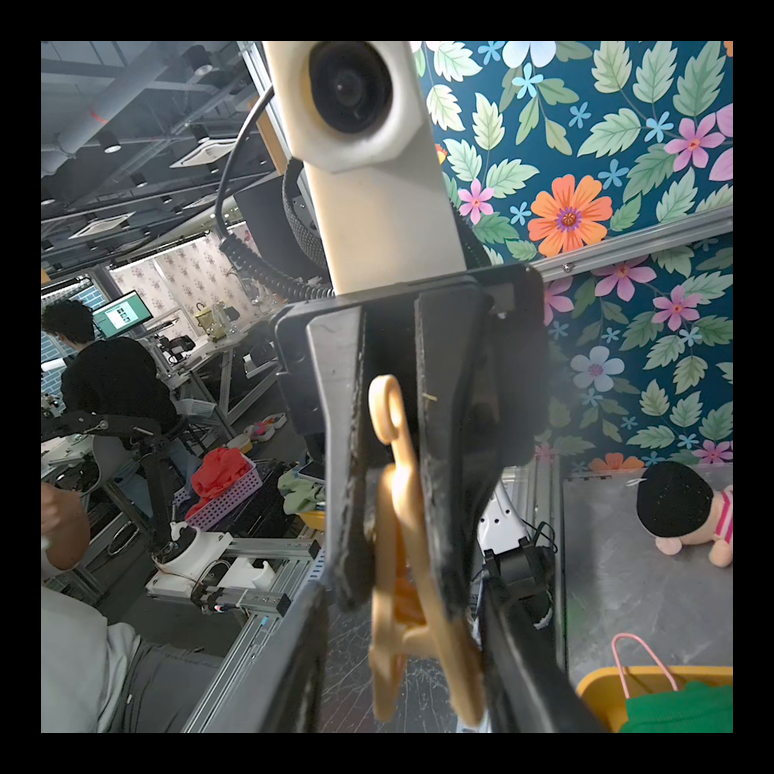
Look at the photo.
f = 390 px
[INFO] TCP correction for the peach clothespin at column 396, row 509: Right by 0.0 cm, up by 2.4 cm.
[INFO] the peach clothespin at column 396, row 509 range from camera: 8.7 cm.
